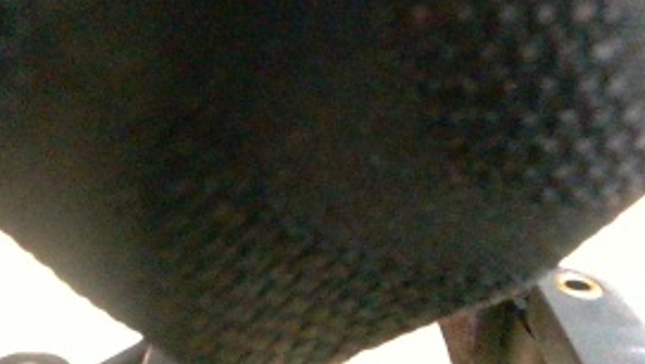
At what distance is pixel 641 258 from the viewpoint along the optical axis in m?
0.296

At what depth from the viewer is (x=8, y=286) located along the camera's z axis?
283mm

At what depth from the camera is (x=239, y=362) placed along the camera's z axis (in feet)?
0.183

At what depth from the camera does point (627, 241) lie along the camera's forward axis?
0.300 m

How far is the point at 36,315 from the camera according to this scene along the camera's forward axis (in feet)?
0.911
